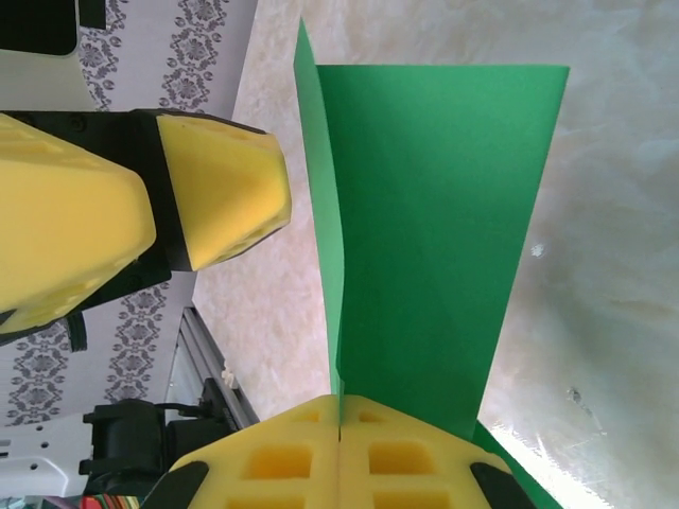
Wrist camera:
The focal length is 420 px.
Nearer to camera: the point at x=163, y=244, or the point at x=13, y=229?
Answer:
the point at x=13, y=229
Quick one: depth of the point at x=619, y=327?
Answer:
168 millimetres
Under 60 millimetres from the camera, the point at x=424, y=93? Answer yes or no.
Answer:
no
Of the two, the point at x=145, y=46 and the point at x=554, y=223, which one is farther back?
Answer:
the point at x=145, y=46
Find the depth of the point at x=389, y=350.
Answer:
103 millimetres
